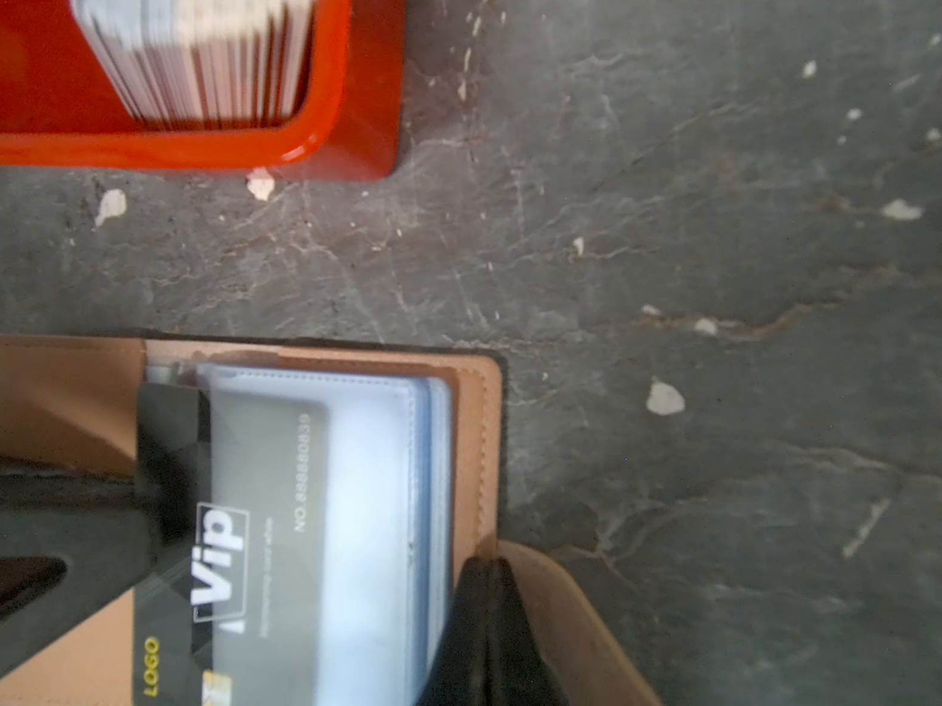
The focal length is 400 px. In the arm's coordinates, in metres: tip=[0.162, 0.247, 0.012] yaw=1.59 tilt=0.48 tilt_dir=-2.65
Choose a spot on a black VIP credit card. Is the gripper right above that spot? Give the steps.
Black VIP credit card: at (226, 624)
Where the gripper would land: (489, 564)
Error right in the image ≈ -0.066 m
Error up in the image ≈ -0.016 m
Image right, in the arm's axes = (cos(yaw), sin(yaw)) = (cos(1.59), sin(1.59)) = (-0.019, 1.000)
Image up, in the arm's axes = (-sin(yaw), cos(yaw)) = (-1.000, -0.019)
Move = error right × image right + error up × image up = -0.066 × (-0.019, 1.000) + (-0.016) × (-1.000, -0.019) = (0.017, -0.066) m
Goal = tip + move = (0.162, 0.247) + (0.017, -0.066) = (0.179, 0.181) m
Length of the move = √(0.017² + (-0.066)²) = 0.068 m
Lined up (within 0.02 m)? 0.068 ≥ 0.02, so no
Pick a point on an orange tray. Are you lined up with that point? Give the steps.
Orange tray: at (26, 96)
Where the gripper would land: (489, 564)
Error right in the image ≈ -0.097 m
Error up in the image ≈ 0.104 m
Image right, in the arm's axes = (cos(yaw), sin(yaw)) = (cos(1.59), sin(1.59)) = (-0.019, 1.000)
Image up, in the arm's axes = (-sin(yaw), cos(yaw)) = (-1.000, -0.019)
Move = error right × image right + error up × image up = -0.097 × (-0.019, 1.000) + 0.104 × (-1.000, -0.019) = (-0.102, -0.099) m
Goal = tip + move = (0.162, 0.247) + (-0.102, -0.099) = (0.060, 0.148) m
Length of the move = √((-0.102)² + (-0.099)²) = 0.142 m
Lined up (within 0.02 m)? 0.142 ≥ 0.02, so no
